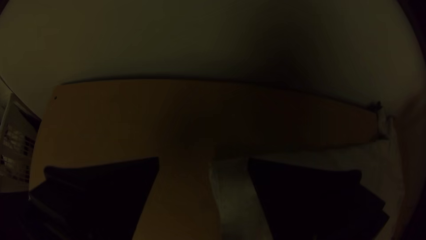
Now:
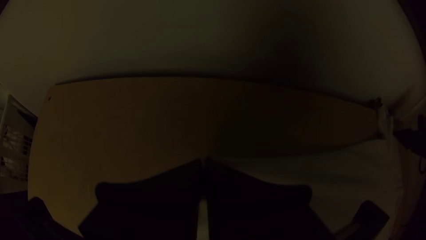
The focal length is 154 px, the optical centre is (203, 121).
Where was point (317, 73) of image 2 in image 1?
[319, 78]
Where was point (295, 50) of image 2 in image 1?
[299, 56]
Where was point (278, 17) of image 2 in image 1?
[285, 25]
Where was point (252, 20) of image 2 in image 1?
[260, 27]
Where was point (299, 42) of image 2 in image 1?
[303, 48]
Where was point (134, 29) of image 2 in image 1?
[148, 31]
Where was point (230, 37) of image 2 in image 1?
[239, 43]
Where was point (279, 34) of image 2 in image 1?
[285, 41]
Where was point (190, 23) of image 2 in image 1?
[203, 28]
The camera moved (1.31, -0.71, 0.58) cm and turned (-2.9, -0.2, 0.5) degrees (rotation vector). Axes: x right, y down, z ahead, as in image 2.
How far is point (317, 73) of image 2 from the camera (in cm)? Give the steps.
Match in image 1: (319, 78)
Lens distortion: too large to triangulate
Estimated depth ≈ 18.2 cm
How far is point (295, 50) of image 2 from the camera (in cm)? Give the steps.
Match in image 1: (299, 56)
Lens distortion: too large to triangulate
Estimated depth ≈ 15.4 cm
